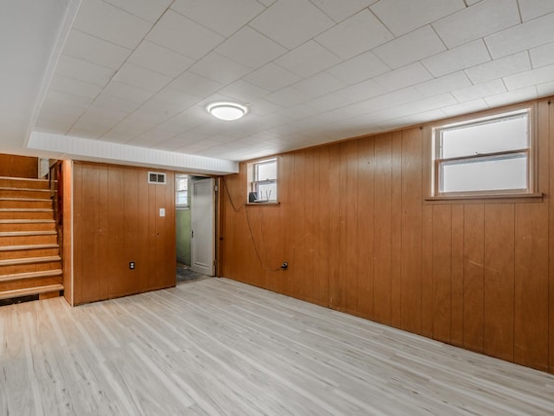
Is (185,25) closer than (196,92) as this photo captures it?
Yes

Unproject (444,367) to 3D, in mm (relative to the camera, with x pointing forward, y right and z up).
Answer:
(2599, 1523, -1454)

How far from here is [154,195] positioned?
198 inches

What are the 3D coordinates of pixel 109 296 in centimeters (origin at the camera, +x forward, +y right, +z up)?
(449, -266, -140)

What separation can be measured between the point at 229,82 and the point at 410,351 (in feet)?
10.1

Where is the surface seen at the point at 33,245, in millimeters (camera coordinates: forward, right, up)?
(4785, -4119, -626)

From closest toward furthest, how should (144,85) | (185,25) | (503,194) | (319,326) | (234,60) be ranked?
(185,25) → (234,60) → (144,85) → (503,194) → (319,326)

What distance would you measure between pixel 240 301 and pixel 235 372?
195 centimetres

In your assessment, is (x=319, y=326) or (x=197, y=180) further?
(x=197, y=180)

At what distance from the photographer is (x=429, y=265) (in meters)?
3.22

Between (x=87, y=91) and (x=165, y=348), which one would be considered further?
(x=165, y=348)

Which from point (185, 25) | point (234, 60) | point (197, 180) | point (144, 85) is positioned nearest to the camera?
point (185, 25)

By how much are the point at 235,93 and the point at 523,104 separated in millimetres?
2643

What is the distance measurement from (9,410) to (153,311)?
1.98 m

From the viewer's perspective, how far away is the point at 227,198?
233 inches

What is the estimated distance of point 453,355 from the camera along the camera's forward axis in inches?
111

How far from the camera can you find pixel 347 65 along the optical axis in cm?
200

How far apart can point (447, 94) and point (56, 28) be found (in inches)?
110

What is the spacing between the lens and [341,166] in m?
4.02

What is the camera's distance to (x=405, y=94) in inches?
97.0

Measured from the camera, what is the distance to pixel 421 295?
327 centimetres

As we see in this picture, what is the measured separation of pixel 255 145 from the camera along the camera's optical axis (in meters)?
4.30

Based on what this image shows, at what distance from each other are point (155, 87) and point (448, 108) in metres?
2.72
